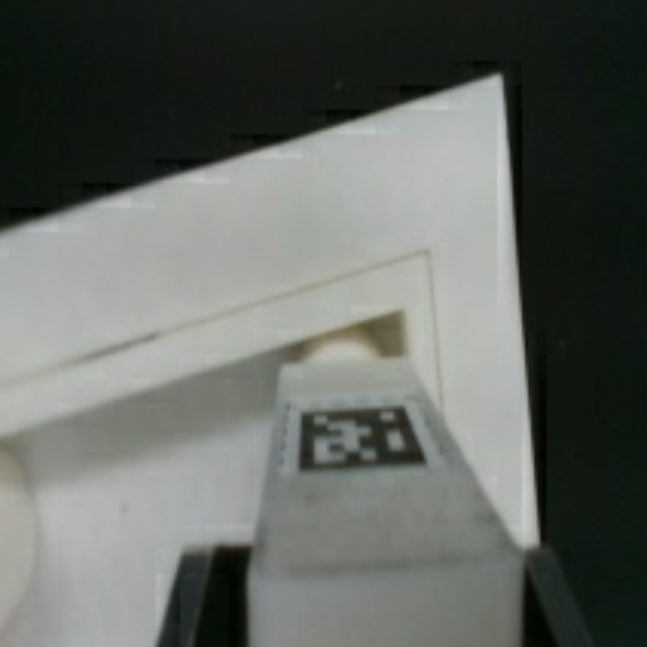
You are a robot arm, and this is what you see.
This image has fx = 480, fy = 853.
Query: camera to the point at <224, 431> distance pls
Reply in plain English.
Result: Estimated at 14.9 cm.
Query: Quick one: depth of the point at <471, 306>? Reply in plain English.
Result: I'd say 11.9 cm.
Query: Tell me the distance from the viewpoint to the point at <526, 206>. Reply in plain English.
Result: The camera is 14.2 cm from the point at <526, 206>.
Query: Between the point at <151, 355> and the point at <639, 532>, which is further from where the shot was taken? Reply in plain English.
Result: the point at <639, 532>
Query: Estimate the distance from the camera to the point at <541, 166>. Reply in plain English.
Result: Around 14.1 cm.
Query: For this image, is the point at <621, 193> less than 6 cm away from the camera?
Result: no
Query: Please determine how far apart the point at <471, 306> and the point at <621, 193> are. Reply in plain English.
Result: Estimated: 5.8 cm.
